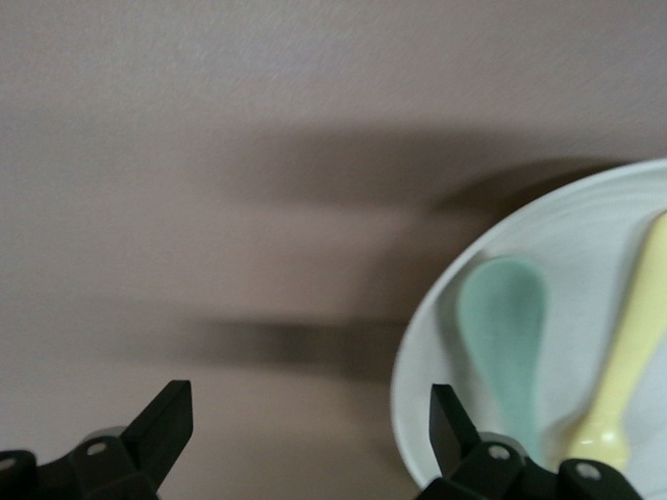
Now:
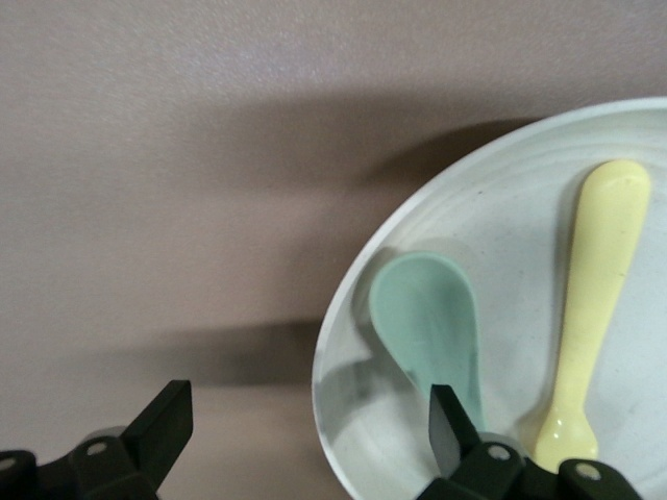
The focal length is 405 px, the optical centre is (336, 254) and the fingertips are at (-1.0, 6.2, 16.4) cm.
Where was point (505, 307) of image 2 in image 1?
[566, 318]
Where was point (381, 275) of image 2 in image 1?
[473, 273]
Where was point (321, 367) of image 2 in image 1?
[405, 357]
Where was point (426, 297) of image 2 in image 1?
[504, 299]
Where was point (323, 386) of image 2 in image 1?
[404, 376]
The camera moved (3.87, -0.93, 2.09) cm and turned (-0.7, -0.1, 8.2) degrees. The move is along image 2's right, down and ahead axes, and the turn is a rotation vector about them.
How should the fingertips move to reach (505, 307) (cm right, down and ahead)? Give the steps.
Same point in image 1: (566, 318)
Lens distortion: small
Corrected for the turn = (566, 318) rotated by (0.7, 0.1, -8.2) degrees = (573, 280)
Disparity in x = 573 - 505 = 68 px
Pixels from centre = 573 - 336 = 237 px
Depth = (focal length * move right - pixels from centre * move ahead) / disparity = (405 * 3.87 - 237 * 2.09) / 68 = (1567.35 - 495.33) / 68 = 1072.02 / 68 = 15.8 cm
Right of the camera = (x - centre x) * depth / focal length = (505 - 336) * 15.8 / 405 = 6.6 cm
Down from the camera = (y - centre y) * depth / focal length = (307 - 254) * 15.8 / 405 = 2.1 cm
From the fingertips = (right, down, depth) - fingertips = (6.6, 2.1, 15.8) - (-1.0, 6.2, 16.4) = (7.6, -4.1, -0.6) cm
Between the fingers? no
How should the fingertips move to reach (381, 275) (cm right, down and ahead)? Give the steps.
Same point in image 1: (473, 273)
Lens distortion: small
Corrected for the turn = (473, 273) rotated by (0.7, 0.1, -8.2) degrees = (475, 248)
Disparity in x = 475 - 381 = 94 px
Pixels from centre = 475 - 336 = 139 px
Depth = (focal length * move right - pixels from centre * move ahead) / disparity = (405 * 3.87 - 139 * 2.09) / 94 = (1567.35 - 290.51) / 94 = 1276.84 / 94 = 13.6 cm
Right of the camera = (x - centre x) * depth / focal length = (381 - 336) * 13.6 / 405 = 1.5 cm
Down from the camera = (y - centre y) * depth / focal length = (275 - 254) * 13.6 / 405 = 0.7 cm
From the fingertips = (right, down, depth) - fingertips = (1.5, 0.7, 13.6) - (-1.0, 6.2, 16.4) = (2.5, -5.5, -2.8) cm
Between the fingers? no
